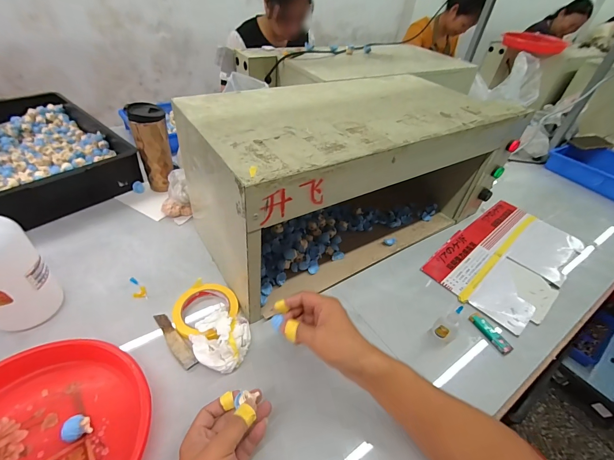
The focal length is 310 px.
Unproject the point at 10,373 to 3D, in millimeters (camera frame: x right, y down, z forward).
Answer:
(-393, 191, 407)

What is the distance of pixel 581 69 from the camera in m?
1.151

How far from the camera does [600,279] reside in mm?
659

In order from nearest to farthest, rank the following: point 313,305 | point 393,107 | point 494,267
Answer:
point 313,305
point 393,107
point 494,267

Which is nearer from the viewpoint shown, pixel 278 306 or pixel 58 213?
pixel 278 306

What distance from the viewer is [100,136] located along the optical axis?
0.778 metres

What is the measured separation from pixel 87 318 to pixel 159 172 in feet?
1.202

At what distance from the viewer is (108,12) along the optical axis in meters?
1.618

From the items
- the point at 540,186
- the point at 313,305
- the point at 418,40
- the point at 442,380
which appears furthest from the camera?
the point at 418,40

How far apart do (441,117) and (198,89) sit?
1915 millimetres

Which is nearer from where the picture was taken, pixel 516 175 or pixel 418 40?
pixel 516 175

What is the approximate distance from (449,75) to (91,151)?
960 mm

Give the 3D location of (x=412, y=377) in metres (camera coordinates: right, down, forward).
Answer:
(0.131, 0.183, 0.381)

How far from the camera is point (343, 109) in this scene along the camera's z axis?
54.4cm

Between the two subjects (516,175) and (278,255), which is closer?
(278,255)

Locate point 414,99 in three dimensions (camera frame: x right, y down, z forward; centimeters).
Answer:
(22.1, -27.0, 63.2)

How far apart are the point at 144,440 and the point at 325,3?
102.09 inches

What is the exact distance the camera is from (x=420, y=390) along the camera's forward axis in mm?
374

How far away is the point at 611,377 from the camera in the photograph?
1261mm

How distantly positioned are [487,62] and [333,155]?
129.5cm

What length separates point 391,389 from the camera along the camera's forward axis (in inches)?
15.08

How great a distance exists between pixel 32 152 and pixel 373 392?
90.0cm

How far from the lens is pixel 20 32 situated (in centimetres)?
149.1
